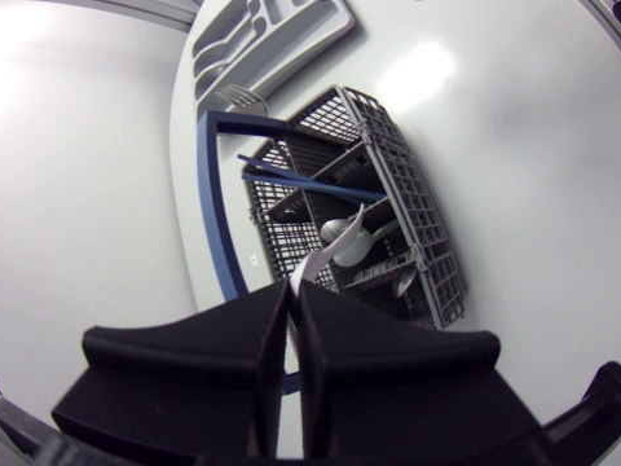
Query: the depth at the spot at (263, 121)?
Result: 0.24 meters
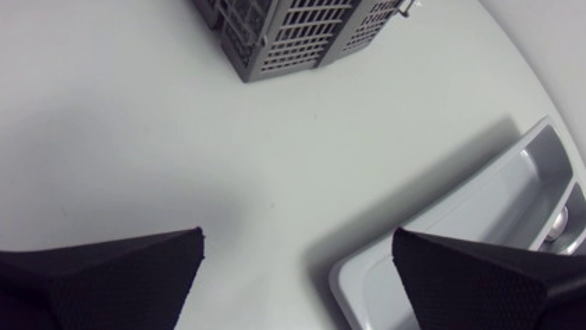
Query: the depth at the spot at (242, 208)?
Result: 0.20 meters
